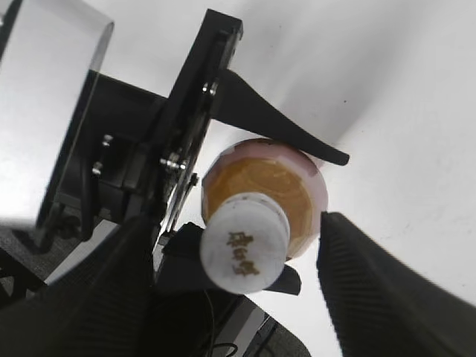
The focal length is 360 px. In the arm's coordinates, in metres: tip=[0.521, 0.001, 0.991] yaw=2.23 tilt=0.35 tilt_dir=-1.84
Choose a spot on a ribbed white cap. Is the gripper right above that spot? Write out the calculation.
Ribbed white cap: at (245, 238)
Spot straight below the gripper: (236, 241)
Gap right in the image ≈ 0.004 m
Gap up in the image ≈ 0.004 m
Image right, in the arm's axes = (cos(yaw), sin(yaw)) = (cos(2.23), sin(2.23)) = (-0.612, 0.790)
Image up, in the arm's axes = (-sin(yaw), cos(yaw)) = (-0.790, -0.612)
Move = gap right × image right + gap up × image up = 0.004 × (-0.612, 0.790) + 0.004 × (-0.790, -0.612) = (-0.006, 0.001) m
New position = tip + move = (0.521, 0.001) + (-0.006, 0.001) = (0.515, 0.002) m
Length of the move = √((-0.006)² + 0.001²) = 0.006 m
Lined up (within 0.02 m)? 0.006 < 0.02, so yes
